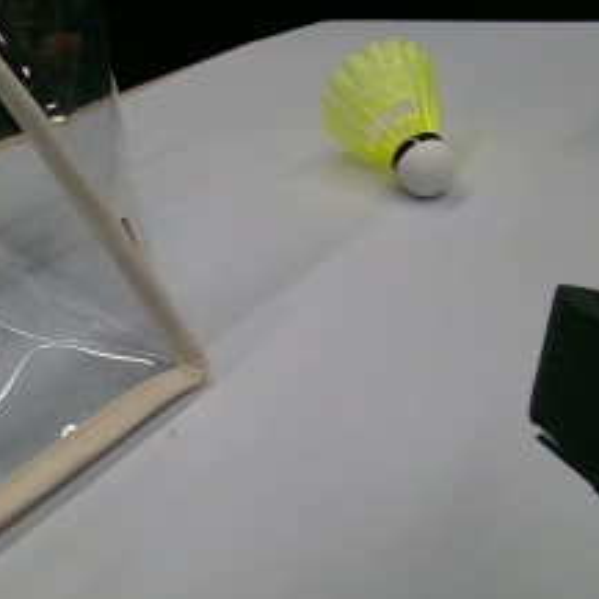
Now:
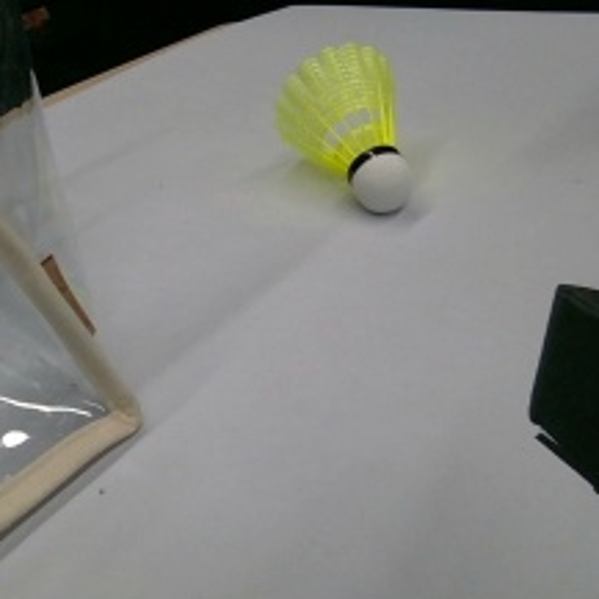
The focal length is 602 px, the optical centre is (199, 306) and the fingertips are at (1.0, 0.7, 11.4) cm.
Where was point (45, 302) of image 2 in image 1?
[124, 255]
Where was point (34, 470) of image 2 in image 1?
[111, 412]
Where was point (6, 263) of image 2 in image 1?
[93, 226]
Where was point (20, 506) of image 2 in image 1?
[99, 443]
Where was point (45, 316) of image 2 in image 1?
[122, 271]
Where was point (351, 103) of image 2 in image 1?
[396, 94]
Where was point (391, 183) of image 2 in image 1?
[435, 168]
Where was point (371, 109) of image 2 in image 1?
[414, 99]
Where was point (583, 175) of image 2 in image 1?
out of view
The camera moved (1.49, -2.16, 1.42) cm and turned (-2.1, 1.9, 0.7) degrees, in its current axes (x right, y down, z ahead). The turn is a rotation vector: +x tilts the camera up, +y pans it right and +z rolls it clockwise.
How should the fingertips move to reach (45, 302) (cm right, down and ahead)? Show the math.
Same point in image 1: (124, 255)
Lens distortion: small
With the camera's turn undone = (124, 255) rotated by (2.1, -1.9, -0.7) degrees = (103, 233)
Shift in y = 233 - 302 = -69 px
Pixels from centre = 233 - 306 = -73 px
Depth = (focal length · move down - pixels from centre · move ahead) / shift = (602 · (-2.16) - (-73) · 1.42) / (-69) = (-1300.32 - (-103.66)) / (-69) = -1196.66 / (-69) = 17.3 cm
Right of the camera = (x - centre x) · depth / focal length = (45 - 199) · 17.3 / 602 = -4.4 cm
Down from the camera = (y - centre y) · depth / focal length = (302 - 306) · 17.3 / 602 = -0.1 cm
Offset = (right, down, depth) - fingertips = (-4.4, -0.1, 17.3) - (1.0, 0.7, 11.4) = (-5.4, -0.8, 5.9) cm
Between the fingers? no
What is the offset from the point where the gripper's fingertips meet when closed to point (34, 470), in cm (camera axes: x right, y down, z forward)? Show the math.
Same point in image 1: (111, 412)
Lens distortion: small
With the camera's turn undone = (111, 412) rotated by (2.1, -1.9, -0.7) degrees = (92, 391)
Shift in y = 391 - 470 = -79 px
Pixels from centre = 391 - 306 = 85 px
Depth = (focal length · move down - pixels from centre · move ahead) / shift = (602 · (-2.16) - 85 · 1.42) / (-79) = (-1300.32 - 120.7) / (-79) = -1421.02 / (-79) = 18.0 cm
Right of the camera = (x - centre x) · depth / focal length = (34 - 199) · 18.0 / 602 = -4.9 cm
Down from the camera = (y - centre y) · depth / focal length = (470 - 306) · 18.0 / 602 = 4.9 cm
Offset = (right, down, depth) - fingertips = (-4.9, 4.9, 18.0) - (1.0, 0.7, 11.4) = (-5.9, 4.2, 6.6) cm
Between the fingers? no
